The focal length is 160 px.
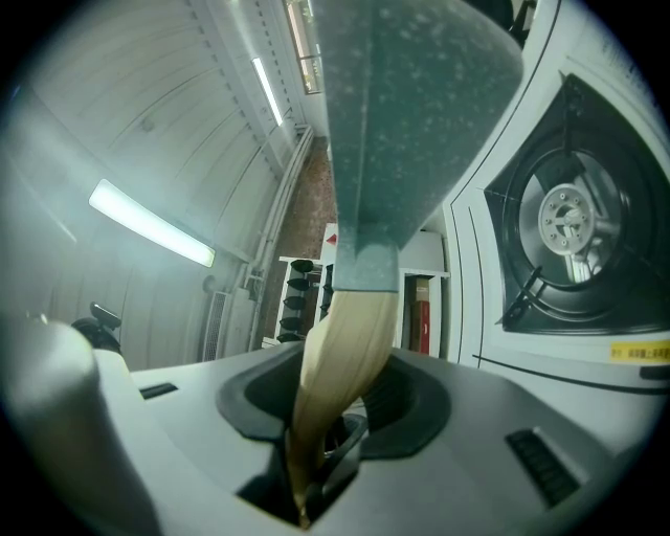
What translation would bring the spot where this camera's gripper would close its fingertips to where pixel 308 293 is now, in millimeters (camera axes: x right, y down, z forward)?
(-367, 338, 2052)

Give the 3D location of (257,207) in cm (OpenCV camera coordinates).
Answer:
(-132.9, -98.6, 243.4)

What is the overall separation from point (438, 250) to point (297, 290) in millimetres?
1703

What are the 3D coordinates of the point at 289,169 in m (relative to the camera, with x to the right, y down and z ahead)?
(-0.890, -1.886, 2.729)

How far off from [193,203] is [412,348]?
9.749 feet

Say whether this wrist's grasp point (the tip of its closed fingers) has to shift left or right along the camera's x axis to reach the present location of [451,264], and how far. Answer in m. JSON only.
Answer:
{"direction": "right", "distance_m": 0.341}

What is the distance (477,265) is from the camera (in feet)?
0.939

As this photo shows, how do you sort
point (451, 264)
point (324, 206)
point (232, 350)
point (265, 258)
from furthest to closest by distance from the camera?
1. point (324, 206)
2. point (265, 258)
3. point (232, 350)
4. point (451, 264)

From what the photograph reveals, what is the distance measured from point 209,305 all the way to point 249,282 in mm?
624

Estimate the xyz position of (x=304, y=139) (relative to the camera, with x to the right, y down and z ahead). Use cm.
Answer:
(-71.5, -291.0, 303.3)

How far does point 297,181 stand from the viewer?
3.110 metres

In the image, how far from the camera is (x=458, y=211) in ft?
1.218

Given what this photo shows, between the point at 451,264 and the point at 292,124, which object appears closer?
the point at 451,264

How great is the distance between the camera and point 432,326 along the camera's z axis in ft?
4.842

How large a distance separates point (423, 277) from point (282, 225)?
2.432 m

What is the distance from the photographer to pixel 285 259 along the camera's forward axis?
1.797m

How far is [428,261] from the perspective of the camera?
5.409 feet

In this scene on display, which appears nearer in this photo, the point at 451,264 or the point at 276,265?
the point at 451,264

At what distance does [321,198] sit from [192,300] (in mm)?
2599

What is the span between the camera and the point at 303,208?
2.832 m

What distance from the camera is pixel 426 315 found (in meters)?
1.575

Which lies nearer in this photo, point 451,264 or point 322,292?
point 451,264

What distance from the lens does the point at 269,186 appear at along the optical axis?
271.4cm

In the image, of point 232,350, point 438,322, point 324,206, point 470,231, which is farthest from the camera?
point 324,206

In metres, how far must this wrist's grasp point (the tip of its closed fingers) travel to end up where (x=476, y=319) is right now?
0.359

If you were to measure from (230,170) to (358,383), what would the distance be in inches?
102.50

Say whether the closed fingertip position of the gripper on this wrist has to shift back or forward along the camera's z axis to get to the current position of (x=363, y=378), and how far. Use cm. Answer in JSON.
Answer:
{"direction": "back", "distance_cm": 4.4}
